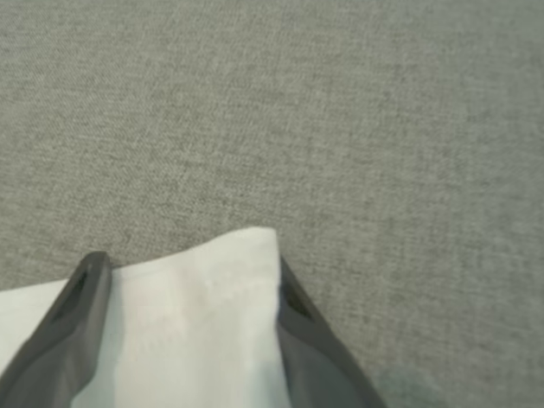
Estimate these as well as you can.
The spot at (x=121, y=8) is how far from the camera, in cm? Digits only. 13.7
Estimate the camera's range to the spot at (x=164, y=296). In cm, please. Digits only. 9.0
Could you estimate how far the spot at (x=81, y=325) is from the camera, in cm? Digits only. 7.2
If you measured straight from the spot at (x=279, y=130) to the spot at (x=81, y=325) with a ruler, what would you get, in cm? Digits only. 6.8
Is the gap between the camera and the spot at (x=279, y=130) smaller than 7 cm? nope
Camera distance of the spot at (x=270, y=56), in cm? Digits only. 12.7
